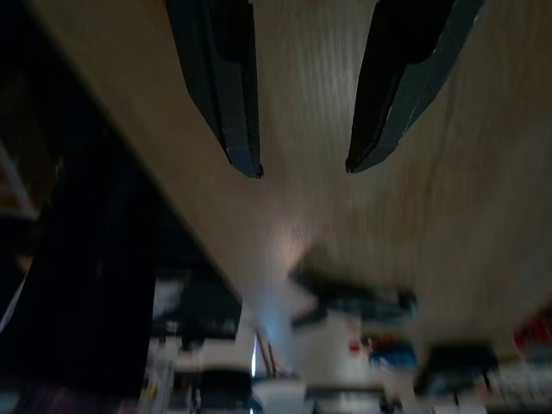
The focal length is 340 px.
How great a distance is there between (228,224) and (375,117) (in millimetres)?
253

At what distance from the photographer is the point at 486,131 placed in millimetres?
217

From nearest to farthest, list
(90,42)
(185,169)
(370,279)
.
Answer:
(90,42) → (185,169) → (370,279)

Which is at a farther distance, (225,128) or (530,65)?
(530,65)

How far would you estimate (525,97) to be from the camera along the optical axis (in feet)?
0.645

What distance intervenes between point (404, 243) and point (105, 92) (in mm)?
294

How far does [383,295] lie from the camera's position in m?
0.457

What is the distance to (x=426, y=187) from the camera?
0.270m

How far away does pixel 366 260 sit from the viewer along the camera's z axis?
38.1 cm

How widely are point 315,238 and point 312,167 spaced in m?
0.107

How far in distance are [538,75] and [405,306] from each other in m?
0.347

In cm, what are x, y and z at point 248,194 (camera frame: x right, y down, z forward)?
(-2.3, -1.5, 28.2)

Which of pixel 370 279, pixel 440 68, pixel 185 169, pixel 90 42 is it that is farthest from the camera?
pixel 370 279

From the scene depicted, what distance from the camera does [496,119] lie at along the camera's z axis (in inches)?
8.27

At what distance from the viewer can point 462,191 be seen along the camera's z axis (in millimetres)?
274

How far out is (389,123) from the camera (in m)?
0.077

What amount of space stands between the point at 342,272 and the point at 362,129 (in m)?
0.333

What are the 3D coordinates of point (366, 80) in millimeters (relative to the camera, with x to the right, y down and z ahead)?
(23, -34, 88)

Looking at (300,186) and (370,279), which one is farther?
(370,279)

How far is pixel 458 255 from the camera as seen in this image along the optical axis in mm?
367

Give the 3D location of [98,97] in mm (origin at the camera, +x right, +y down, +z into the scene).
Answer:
(-105, -68, 200)

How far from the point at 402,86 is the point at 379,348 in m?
0.728

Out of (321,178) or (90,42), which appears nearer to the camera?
(90,42)
